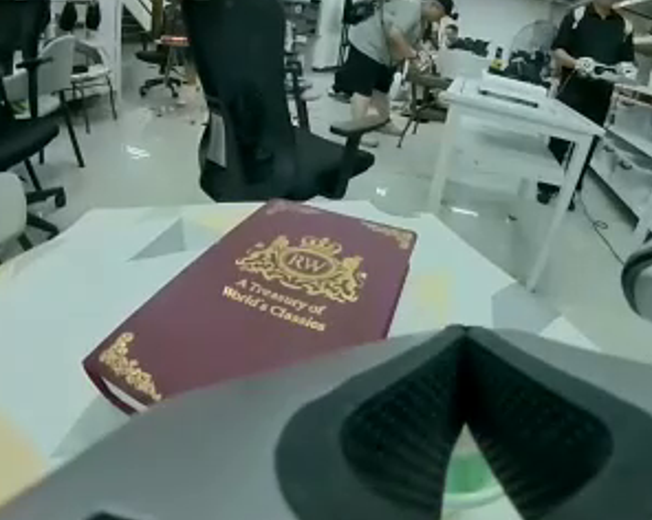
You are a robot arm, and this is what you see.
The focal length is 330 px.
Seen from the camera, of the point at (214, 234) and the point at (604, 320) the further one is the point at (604, 320).
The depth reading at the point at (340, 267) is 0.27 m.
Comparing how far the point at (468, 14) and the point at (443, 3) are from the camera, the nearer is the point at (443, 3).
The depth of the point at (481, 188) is 2.32 m.
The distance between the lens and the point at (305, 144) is 1.31 m.
